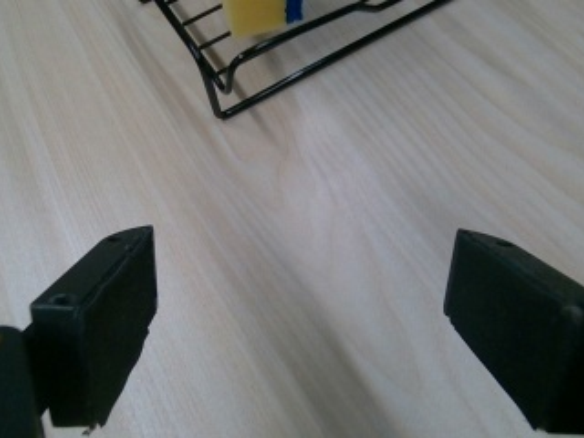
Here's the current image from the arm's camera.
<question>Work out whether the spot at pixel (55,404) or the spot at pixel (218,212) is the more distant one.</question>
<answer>spot at pixel (218,212)</answer>
